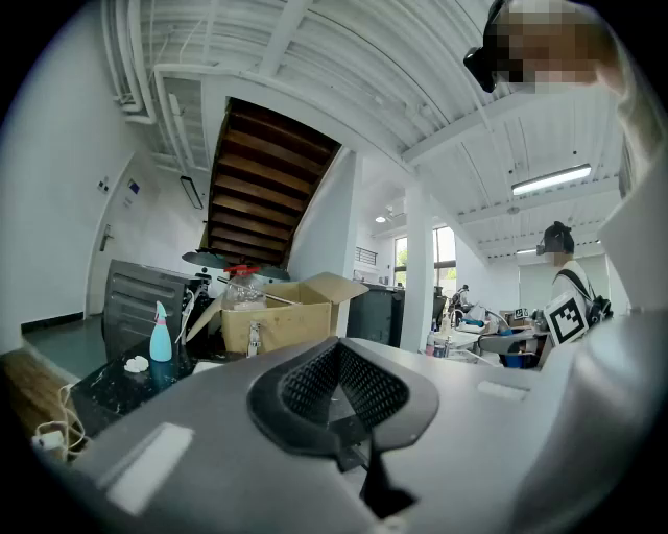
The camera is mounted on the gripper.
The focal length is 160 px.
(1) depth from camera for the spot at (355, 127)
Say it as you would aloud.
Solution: One hundred seventeen centimetres
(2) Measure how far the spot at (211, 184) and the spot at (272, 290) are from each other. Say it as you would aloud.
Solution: One hundred fifty centimetres
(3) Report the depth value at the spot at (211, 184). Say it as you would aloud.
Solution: One hundred forty-two centimetres
